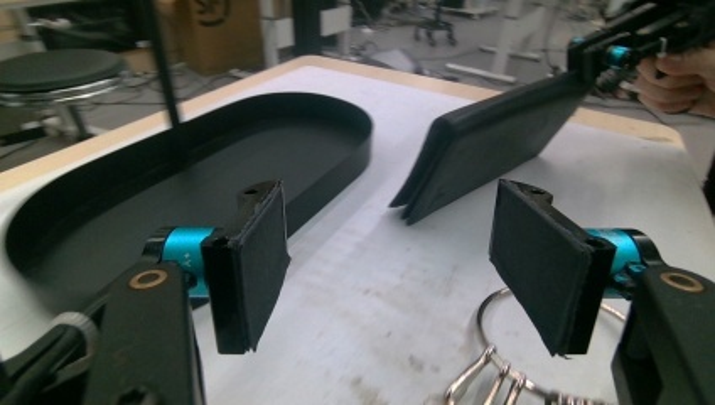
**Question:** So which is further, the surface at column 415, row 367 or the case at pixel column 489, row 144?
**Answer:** The case at pixel column 489, row 144, I'd say.

